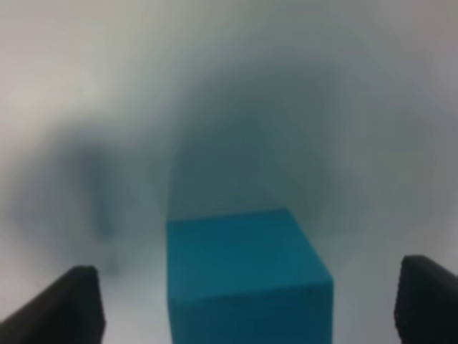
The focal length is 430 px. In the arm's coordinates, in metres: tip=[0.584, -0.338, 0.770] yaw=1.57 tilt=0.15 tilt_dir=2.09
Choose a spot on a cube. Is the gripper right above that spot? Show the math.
Cube: pixel (247, 275)
Where the gripper would land: (244, 285)
Gap right in the picture ≈ -0.002 m
Gap up in the picture ≈ 0.013 m
Picture right, in the arm's axes = (cos(yaw), sin(yaw)) = (cos(1.57), sin(1.57)) = (0.001, 1.000)
Picture up, in the arm's axes = (-sin(yaw), cos(yaw)) = (-1.000, 0.001)
Move = gap right × picture right + gap up × picture up = -0.002 × (0.001, 1.000) + 0.013 × (-1.000, 0.001) = (-0.013, -0.002) m
Goal = tip + move = (0.584, -0.338) + (-0.013, -0.002) = (0.571, -0.340) m
Distance to move = √((-0.013)² + (-0.002)²) = 0.013 m
Lined up (within 0.02 m)? 0.013 < 0.02, so yes
